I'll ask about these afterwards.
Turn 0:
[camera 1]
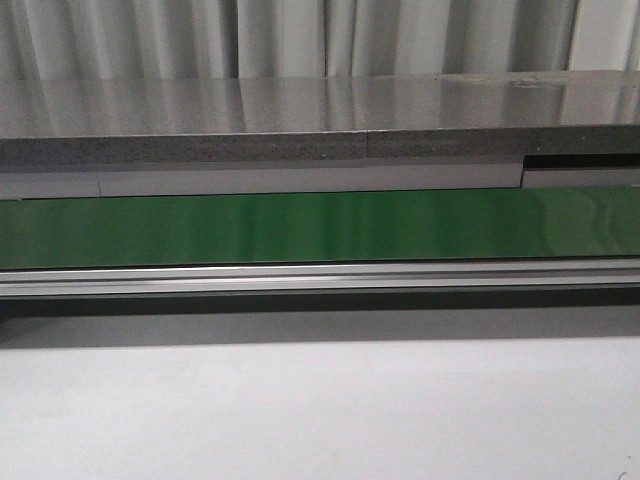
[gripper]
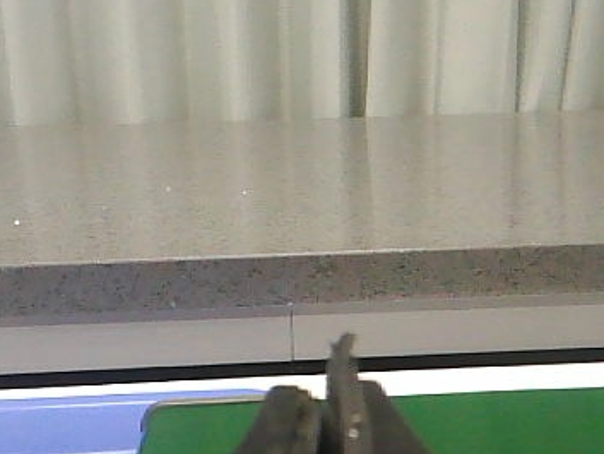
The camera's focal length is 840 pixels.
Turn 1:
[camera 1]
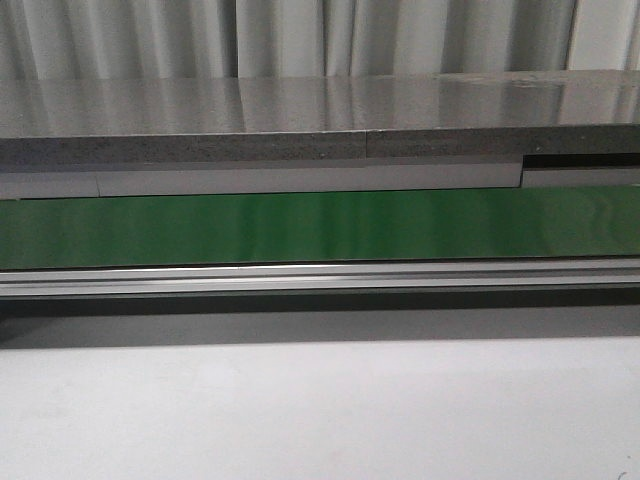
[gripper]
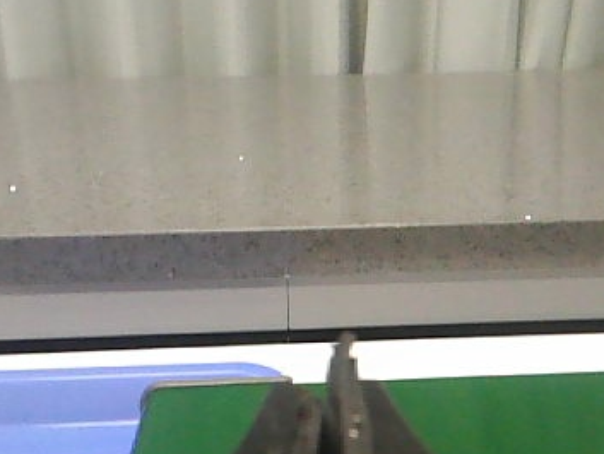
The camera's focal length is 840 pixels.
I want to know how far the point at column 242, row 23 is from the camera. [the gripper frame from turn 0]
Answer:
Depth: 120.2 cm.
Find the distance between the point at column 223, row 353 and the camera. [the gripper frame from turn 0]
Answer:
Roughly 63.2 cm.
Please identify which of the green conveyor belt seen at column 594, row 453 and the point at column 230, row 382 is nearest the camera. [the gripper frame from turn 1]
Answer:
The nearer one is the green conveyor belt seen at column 594, row 453.
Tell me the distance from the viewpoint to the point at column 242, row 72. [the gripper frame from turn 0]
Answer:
Estimated at 121.4 cm.
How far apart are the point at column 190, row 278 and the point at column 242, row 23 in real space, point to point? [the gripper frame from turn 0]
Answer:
Close to 68.0 cm.
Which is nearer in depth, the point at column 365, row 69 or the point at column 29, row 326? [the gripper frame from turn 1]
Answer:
the point at column 29, row 326
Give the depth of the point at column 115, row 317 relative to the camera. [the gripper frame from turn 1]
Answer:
I'd say 63.4 cm.
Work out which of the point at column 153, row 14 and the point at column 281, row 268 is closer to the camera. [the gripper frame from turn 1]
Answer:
Closer: the point at column 281, row 268
